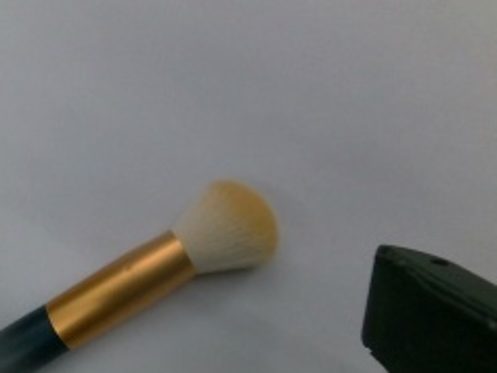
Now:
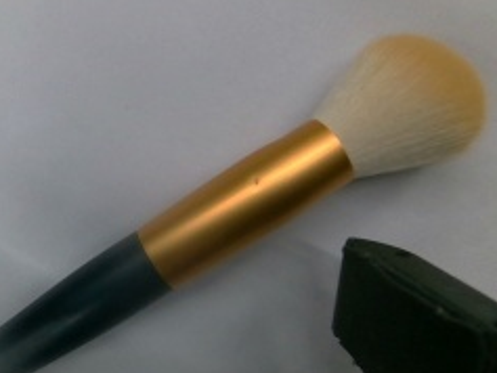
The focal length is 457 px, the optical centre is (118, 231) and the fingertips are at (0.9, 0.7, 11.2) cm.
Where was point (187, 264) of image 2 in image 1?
[81, 329]
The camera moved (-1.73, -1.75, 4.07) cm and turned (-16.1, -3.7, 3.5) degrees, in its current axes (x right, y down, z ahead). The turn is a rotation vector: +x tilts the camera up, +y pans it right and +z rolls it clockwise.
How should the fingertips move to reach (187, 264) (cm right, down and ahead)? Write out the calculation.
In image 1: (81, 329)
Lens distortion: small
With the camera's turn undone = (81, 329) rotated by (16.1, 3.7, -3.5) degrees = (113, 200)
Disparity in x = 113 - 187 = -74 px
Pixels from centre = 113 - 118 = -5 px
Depth = (focal length · move right - pixels from centre · move ahead) / disparity = (457 · (-1.73) - (-5) · 4.07) / (-74) = (-790.61 - (-20.35)) / (-74) = -770.26 / (-74) = 10.4 cm
Right of the camera = (x - centre x) · depth / focal length = (187 - 118) · 10.4 / 457 = 1.6 cm
Down from the camera = (y - centre y) · depth / focal length = (264 - 231) · 10.4 / 457 = 0.8 cm
From the fingertips = (right, down, depth) - fingertips = (1.6, 0.8, 10.4) - (0.9, 0.7, 11.2) = (0.7, 0.1, -0.8) cm
Would closing now pinch that exact spot? yes
